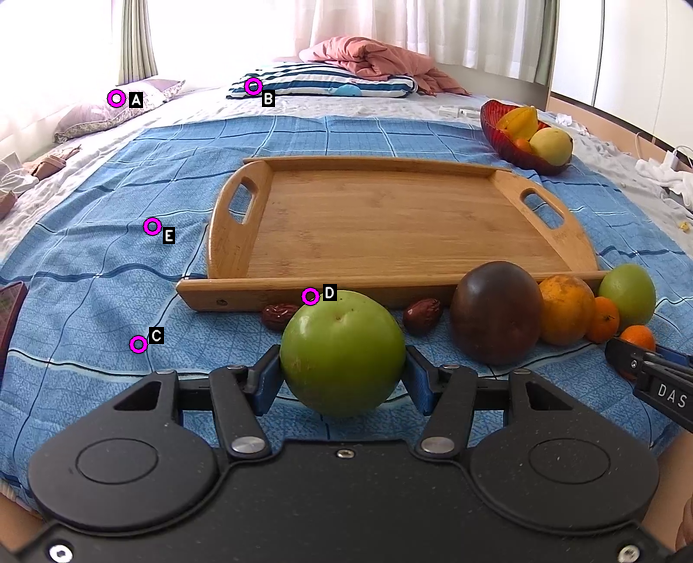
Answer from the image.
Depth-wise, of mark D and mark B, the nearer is mark D.
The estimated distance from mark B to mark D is 112 centimeters.
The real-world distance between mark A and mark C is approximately 135 centimeters.
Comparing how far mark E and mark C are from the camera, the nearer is mark C.
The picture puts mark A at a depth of 93 centimeters.
